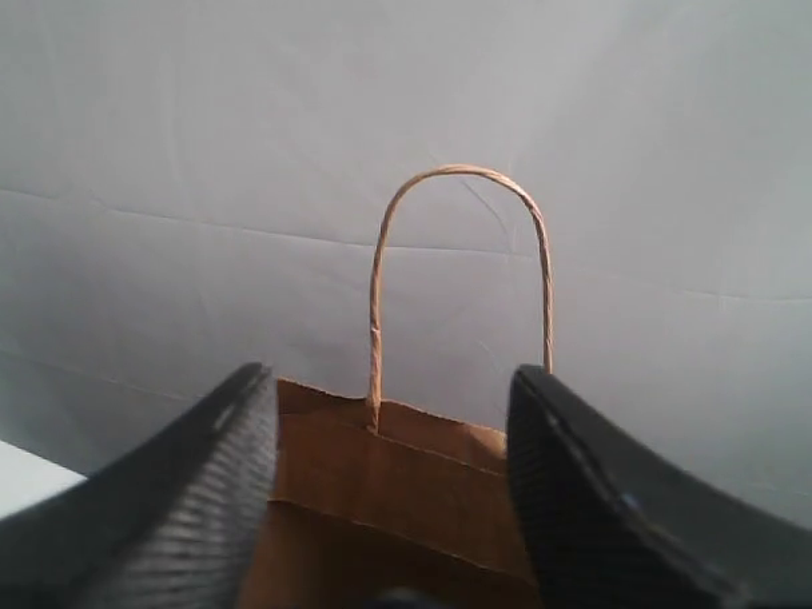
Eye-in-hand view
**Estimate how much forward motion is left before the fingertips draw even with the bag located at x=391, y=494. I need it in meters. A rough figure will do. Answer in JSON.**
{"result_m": 0.11}

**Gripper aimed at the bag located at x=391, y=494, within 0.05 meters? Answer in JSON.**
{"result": false}

